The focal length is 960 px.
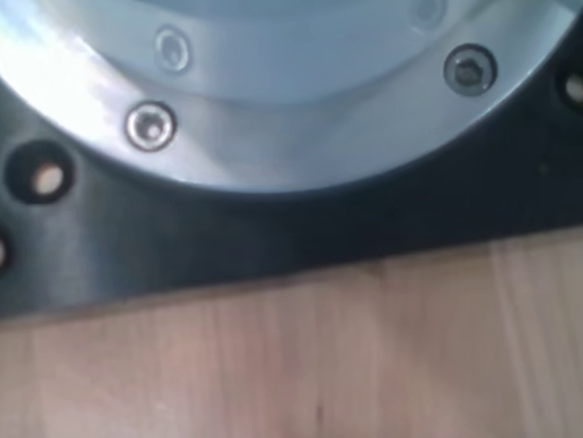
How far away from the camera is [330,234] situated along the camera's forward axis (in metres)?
0.16

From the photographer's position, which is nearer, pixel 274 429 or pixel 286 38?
pixel 286 38

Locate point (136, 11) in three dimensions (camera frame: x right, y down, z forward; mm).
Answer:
(-17, -23, 109)

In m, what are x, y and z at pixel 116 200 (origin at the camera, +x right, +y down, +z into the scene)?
(-0.031, -0.003, 0.172)

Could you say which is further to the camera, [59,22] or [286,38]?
[59,22]

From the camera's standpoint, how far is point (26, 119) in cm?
16.4

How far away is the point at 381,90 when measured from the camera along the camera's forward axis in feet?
0.43

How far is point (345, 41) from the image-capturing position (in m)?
0.11

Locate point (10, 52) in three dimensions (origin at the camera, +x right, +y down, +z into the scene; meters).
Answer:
(-0.046, -0.027, 0.162)

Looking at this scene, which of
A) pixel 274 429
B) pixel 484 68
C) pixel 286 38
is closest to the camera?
pixel 286 38

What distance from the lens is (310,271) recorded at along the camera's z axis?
16.9 cm

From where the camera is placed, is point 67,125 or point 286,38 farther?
point 67,125

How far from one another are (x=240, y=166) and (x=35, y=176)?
0.04m

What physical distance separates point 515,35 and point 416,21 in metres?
0.04

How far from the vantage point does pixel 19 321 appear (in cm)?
17.4

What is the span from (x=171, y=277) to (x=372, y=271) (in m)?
0.04

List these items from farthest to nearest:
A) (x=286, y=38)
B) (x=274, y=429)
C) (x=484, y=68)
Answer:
(x=274, y=429)
(x=484, y=68)
(x=286, y=38)

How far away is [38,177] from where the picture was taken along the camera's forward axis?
0.18m

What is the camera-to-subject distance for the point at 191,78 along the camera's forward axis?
12.7 centimetres

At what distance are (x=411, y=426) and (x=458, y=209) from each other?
39 millimetres

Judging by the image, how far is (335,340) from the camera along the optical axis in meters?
0.17

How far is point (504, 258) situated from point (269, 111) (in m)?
0.06

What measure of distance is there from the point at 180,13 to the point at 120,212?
0.238 feet
